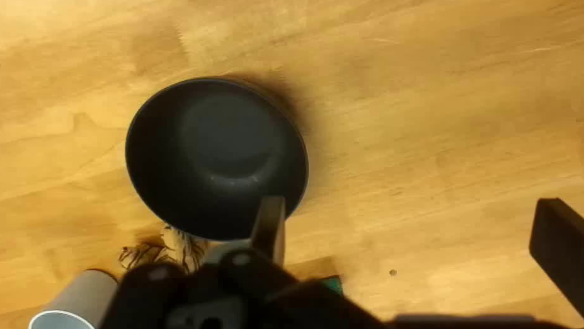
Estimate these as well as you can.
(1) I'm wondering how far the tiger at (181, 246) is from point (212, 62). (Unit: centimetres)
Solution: approximately 19.4 cm
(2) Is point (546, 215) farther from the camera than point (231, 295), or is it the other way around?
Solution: point (546, 215)
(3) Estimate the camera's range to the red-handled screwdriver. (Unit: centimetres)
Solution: This photo doesn't show any red-handled screwdriver.
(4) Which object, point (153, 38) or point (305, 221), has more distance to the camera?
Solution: point (305, 221)
